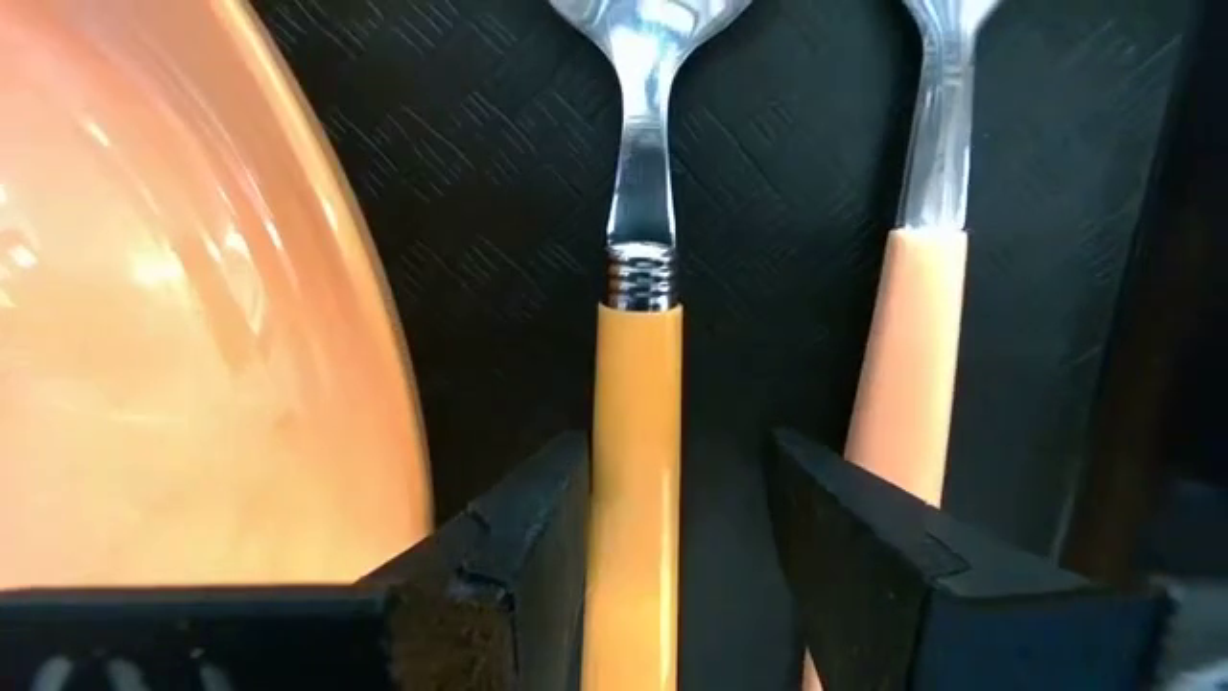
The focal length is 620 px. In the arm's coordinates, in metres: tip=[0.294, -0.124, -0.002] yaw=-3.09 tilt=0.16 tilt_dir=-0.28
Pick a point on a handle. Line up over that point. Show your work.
Handle: pixel (637, 482)
Spot straight below the gripper: (686, 451)
Offset right in the image: about -0.008 m
Offset up in the image: about -0.004 m
Image right, in the arm's axes = (cos(yaw), sin(yaw)) = (cos(-3.09), sin(-3.09)) = (-0.999, -0.052)
Image up, in the arm's axes = (-sin(yaw), cos(yaw)) = (0.052, -0.999)
Move = offset right * image right + offset up * image up = -0.008 * (-0.999, -0.052) + (-0.004) * (0.052, -0.999) = (0.008, 0.004) m
New position = tip + move = (0.294, -0.124) + (0.008, 0.004) = (0.302, -0.120) m
Length of the move = sqrt(0.008^2 + 0.004^2) = 0.009 m
Lined up before moving (within 0.02 m)? 0.009 < 0.02, so yes
